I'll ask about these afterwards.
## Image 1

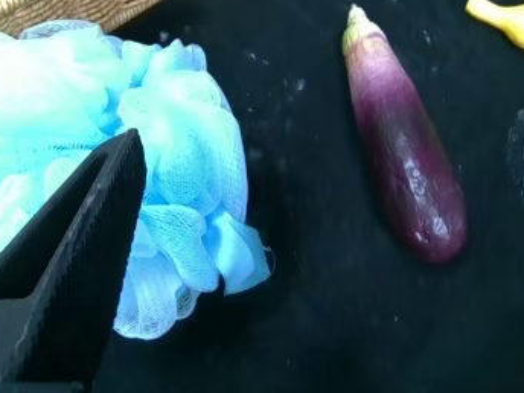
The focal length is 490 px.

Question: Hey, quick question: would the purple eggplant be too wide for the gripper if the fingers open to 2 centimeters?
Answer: Yes.

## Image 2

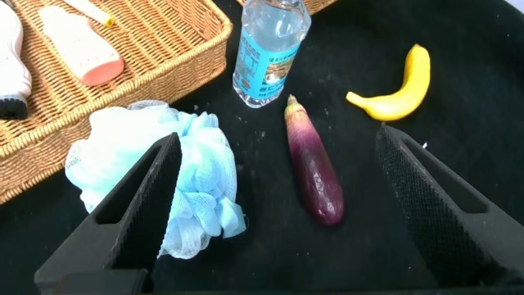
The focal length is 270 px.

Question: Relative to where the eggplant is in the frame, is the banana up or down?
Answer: Up.

